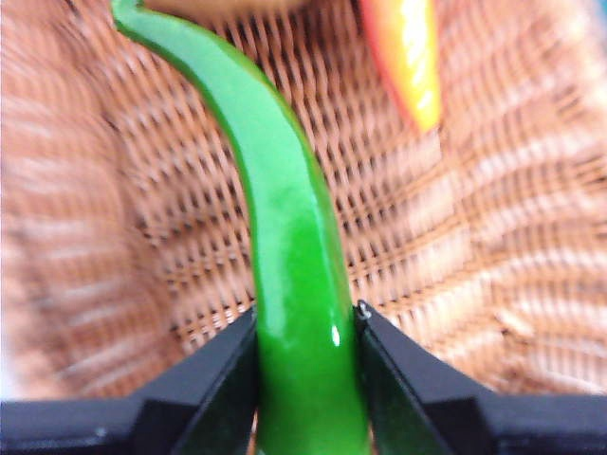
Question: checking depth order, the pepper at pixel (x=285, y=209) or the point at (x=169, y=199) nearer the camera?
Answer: the pepper at pixel (x=285, y=209)

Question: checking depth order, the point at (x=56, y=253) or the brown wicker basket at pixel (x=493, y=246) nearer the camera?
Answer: the point at (x=56, y=253)

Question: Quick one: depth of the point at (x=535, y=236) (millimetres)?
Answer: approximately 163mm

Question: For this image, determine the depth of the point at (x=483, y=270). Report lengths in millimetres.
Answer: approximately 186mm

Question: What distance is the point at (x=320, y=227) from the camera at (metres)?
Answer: approximately 0.102m

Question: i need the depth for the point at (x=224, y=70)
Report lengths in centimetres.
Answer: approximately 11.6cm

